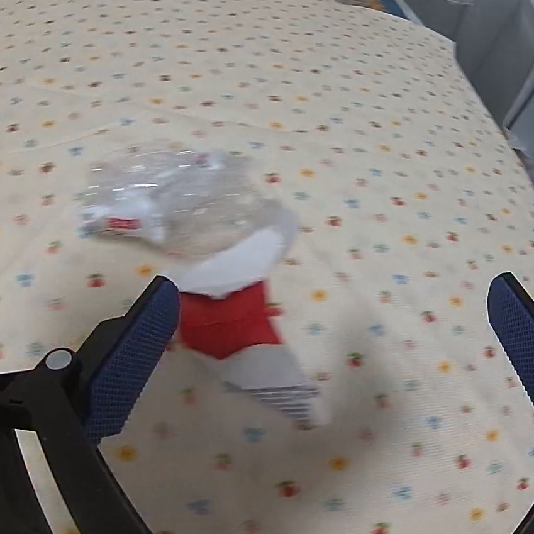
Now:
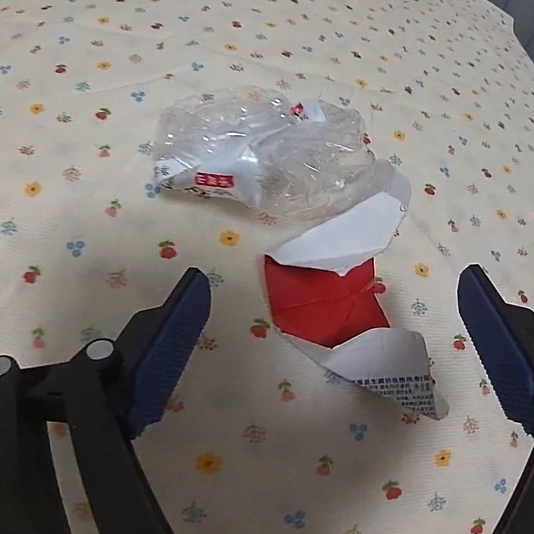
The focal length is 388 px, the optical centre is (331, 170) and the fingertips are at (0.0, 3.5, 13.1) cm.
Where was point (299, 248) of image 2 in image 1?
[194, 278]
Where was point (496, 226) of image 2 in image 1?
[404, 251]
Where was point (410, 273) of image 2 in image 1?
[307, 298]
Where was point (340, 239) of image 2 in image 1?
[227, 270]
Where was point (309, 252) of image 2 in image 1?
[201, 281]
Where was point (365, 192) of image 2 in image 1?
[252, 229]
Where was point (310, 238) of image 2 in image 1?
[202, 269]
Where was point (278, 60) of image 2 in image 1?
[199, 110]
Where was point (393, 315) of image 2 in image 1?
[288, 335]
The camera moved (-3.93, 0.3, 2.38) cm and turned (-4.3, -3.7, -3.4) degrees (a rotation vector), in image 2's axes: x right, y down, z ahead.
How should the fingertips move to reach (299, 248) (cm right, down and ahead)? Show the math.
In image 1: (194, 278)
Lens distortion: too large to triangulate
Estimated depth ≈ 13.6 cm
Right of the camera = (x - centre x) * depth / focal length = (299 - 331) * 13.6 / 388 = -1.1 cm
Down from the camera = (y - centre y) * depth / focal length = (248 - 170) * 13.6 / 388 = 2.7 cm
From the fingertips = (right, down, depth) - fingertips = (-1.1, 2.7, 13.6) - (0.0, 3.5, 13.1) = (-1.1, -0.8, 0.5) cm
Between the fingers? maybe
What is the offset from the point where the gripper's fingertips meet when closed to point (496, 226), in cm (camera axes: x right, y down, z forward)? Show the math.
In image 1: (404, 251)
Lens distortion: too large to triangulate
Estimated depth ≈ 21.2 cm
Right of the camera ≈ 9.7 cm
Down from the camera ≈ 3.3 cm
From the fingertips = (right, down, depth) - fingertips = (9.7, 3.3, 21.2) - (0.0, 3.5, 13.1) = (9.7, -0.2, 8.1) cm
Between the fingers? no
